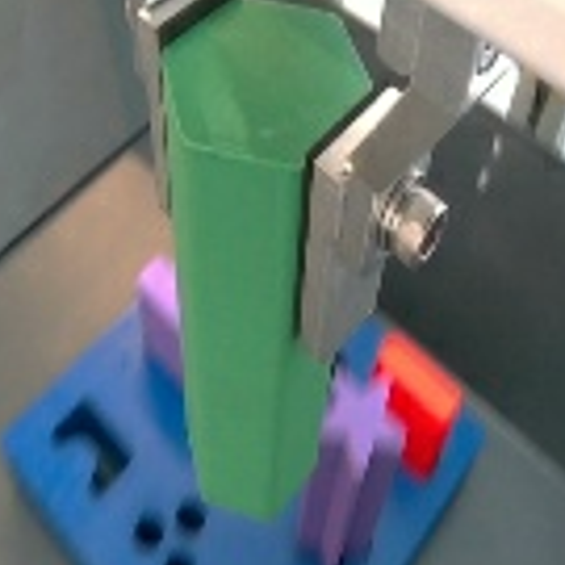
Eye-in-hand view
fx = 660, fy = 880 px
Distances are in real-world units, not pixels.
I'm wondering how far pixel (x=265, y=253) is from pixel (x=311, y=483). 23.5cm
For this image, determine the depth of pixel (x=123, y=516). 38.7cm
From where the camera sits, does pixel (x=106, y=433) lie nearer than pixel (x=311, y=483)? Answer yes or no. No
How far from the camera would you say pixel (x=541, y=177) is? 42.7cm
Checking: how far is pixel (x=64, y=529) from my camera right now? 37.9cm
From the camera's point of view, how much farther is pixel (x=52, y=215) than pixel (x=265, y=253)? 44.1cm
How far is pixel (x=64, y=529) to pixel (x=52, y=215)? 25.5cm
